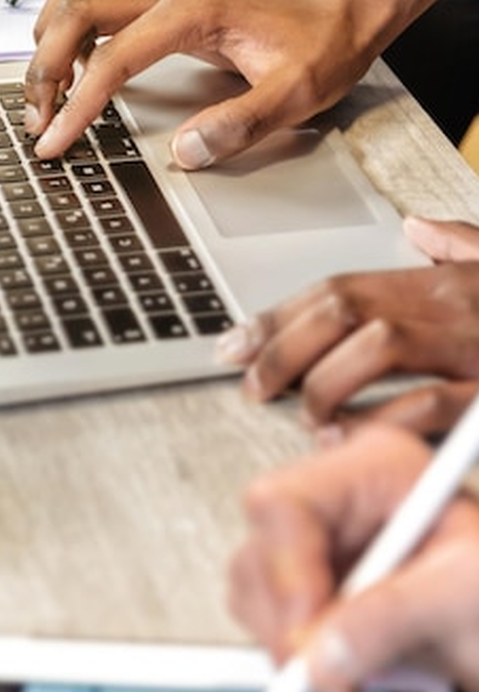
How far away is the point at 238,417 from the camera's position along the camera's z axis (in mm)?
728

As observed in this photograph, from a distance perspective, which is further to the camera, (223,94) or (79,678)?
(223,94)

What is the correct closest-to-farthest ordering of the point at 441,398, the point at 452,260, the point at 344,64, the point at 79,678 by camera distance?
the point at 79,678, the point at 441,398, the point at 452,260, the point at 344,64

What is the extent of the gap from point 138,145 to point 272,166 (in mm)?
80

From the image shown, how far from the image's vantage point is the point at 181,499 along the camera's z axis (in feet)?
2.22

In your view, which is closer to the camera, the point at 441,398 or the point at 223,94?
the point at 441,398

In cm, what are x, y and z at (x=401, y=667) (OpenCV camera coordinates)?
(6, 11, 56)

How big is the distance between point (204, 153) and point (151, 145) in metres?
0.05

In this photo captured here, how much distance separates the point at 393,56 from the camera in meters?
1.39

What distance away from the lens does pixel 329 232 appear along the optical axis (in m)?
0.85

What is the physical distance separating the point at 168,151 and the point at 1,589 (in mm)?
368

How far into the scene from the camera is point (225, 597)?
619mm

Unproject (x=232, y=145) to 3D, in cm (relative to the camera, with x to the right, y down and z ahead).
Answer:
(0, -11, 90)

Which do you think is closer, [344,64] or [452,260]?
[452,260]

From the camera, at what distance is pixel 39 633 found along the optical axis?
0.60 metres

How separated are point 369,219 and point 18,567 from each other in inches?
12.7

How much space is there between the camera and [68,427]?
0.71 meters

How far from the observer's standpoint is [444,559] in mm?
528

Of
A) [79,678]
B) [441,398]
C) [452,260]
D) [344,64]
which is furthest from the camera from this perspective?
[344,64]

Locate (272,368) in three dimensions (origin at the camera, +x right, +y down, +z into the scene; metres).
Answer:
(0.01, 0.01, 0.72)

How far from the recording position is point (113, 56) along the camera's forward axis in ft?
2.99

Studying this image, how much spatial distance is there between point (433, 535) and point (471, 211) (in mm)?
388

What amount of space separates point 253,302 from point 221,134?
0.15m
